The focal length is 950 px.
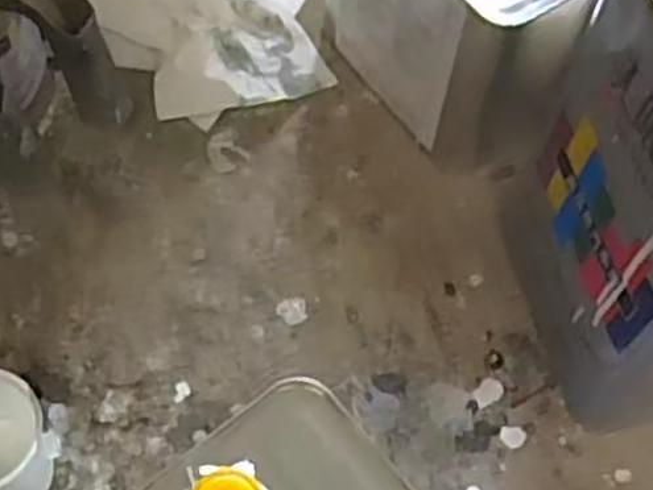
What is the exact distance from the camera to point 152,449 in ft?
1.89

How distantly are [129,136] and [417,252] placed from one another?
225mm

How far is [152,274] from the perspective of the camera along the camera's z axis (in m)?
0.63

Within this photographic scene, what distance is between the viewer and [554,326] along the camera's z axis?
0.63 meters

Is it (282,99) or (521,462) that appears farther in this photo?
(282,99)

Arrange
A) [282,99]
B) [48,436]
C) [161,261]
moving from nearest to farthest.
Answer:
[48,436]
[161,261]
[282,99]

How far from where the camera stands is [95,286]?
2.037 feet

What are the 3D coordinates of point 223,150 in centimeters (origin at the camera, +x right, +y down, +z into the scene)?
(-7.5, -6.8, 68.4)

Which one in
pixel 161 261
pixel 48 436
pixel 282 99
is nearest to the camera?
pixel 48 436

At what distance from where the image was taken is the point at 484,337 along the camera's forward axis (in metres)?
0.63

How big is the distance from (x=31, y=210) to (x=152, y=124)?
110 mm

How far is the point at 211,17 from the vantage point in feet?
2.32

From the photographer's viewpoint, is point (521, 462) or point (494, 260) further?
point (494, 260)

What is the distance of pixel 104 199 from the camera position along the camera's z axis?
65.4 centimetres

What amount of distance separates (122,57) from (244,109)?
10.3 cm

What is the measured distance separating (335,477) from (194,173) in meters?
0.31

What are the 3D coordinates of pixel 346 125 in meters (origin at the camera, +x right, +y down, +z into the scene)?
(0.015, -0.088, 0.704)

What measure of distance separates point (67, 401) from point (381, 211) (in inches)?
9.76

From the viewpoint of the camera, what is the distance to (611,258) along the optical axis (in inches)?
20.33

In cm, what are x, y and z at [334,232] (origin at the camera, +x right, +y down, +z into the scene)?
(0.5, -0.9, 65.4)

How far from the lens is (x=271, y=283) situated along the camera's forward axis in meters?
0.63

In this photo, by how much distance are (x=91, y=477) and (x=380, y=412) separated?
18.2 cm

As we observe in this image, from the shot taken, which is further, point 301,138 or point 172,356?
point 301,138
